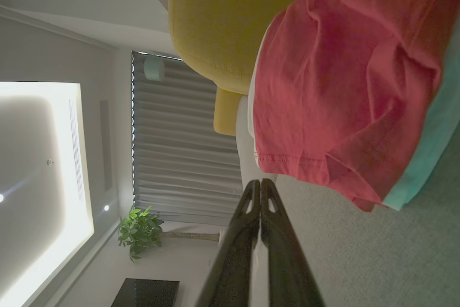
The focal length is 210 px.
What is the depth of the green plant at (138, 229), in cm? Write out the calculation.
Physical size: about 64.2 cm
Opposite edges: (129, 213), (149, 247)
Size in the image = sqrt((149 - 129)^2 + (247 - 213)^2) = 39 px
Distance = focal length * physical size / size in the image = 210 * 64.2 / 39 = 345.7 cm
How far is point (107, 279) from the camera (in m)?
2.805
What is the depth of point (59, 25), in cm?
187.1
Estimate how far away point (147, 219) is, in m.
3.418
